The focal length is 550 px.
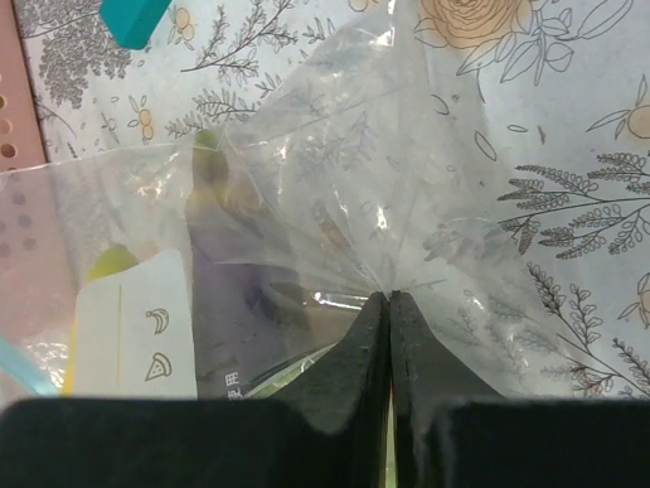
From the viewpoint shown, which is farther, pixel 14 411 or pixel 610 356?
pixel 610 356

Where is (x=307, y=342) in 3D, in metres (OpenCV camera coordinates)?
(-0.006, 0.040, 0.227)

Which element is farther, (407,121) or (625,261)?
(407,121)

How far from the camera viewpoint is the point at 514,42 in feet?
0.596

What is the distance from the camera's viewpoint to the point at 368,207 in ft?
0.723

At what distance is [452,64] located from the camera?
19.7cm

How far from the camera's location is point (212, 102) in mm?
278

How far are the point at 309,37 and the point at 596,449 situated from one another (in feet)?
0.748

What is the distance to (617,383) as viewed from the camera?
18.4 centimetres

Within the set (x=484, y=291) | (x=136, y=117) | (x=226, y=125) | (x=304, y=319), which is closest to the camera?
(x=484, y=291)

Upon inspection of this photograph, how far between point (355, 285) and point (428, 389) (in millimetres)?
142

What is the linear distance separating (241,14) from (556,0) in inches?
5.66

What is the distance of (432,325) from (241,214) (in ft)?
0.312

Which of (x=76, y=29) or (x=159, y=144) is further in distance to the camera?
(x=76, y=29)

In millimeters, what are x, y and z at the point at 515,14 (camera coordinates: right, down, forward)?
(66, -79, 179)

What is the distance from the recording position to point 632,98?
16.2 cm

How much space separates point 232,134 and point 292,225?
5.9cm

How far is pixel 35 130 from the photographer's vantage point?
0.377 metres

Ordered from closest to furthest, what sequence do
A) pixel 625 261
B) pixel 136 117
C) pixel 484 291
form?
pixel 625 261, pixel 484 291, pixel 136 117

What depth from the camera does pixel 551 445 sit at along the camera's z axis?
1.23 inches

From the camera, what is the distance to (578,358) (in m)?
0.192

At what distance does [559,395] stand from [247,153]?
167 mm

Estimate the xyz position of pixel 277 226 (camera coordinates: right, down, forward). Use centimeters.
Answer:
(-1.9, -0.8, 23.8)
